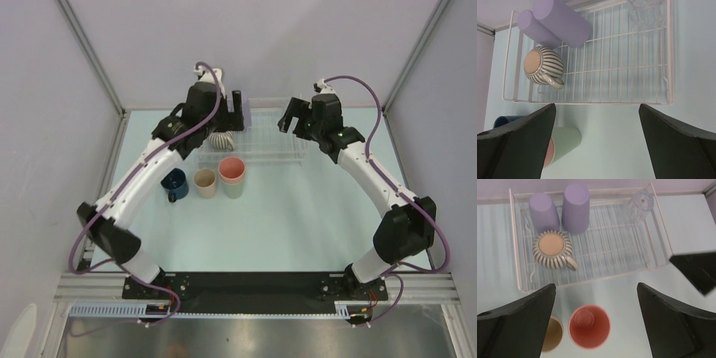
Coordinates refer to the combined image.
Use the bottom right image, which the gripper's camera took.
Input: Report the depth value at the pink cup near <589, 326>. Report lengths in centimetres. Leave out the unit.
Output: 41.0
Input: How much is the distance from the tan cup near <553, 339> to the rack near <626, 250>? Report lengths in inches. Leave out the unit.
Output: 14.3
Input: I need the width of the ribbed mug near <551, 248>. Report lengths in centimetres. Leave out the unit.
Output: 9.7
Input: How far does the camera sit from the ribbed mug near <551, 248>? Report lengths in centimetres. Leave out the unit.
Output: 35.1
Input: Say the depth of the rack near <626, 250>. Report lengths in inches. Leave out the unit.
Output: 20.5
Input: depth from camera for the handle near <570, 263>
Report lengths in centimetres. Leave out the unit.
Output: 37.1
